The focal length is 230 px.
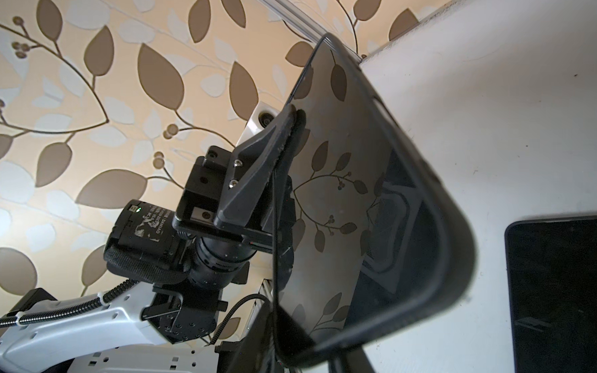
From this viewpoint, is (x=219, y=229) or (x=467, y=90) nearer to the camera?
(x=219, y=229)

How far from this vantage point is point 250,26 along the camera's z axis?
0.65 m

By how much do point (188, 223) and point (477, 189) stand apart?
30.7 cm

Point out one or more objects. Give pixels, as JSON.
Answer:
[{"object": "phone case", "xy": [454, 240]}]

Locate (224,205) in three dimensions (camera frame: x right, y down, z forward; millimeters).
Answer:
(-49, 12, 151)

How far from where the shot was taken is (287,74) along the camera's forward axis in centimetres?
69.8

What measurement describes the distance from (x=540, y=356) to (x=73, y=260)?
2.773 feet

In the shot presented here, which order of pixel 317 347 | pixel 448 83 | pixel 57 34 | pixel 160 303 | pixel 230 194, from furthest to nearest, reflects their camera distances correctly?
1. pixel 57 34
2. pixel 448 83
3. pixel 160 303
4. pixel 230 194
5. pixel 317 347

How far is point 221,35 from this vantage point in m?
0.63

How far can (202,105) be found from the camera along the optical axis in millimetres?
628

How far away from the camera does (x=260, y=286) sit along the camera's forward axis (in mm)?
738

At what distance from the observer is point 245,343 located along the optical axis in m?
0.07

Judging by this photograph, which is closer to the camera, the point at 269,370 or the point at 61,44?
the point at 269,370

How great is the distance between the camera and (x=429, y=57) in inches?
16.68

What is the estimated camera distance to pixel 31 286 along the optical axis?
547 mm

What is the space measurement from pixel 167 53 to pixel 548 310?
31.27 inches

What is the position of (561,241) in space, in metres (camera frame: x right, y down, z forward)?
(0.216, 0.043, 0.183)

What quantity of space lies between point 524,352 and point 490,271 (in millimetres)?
65
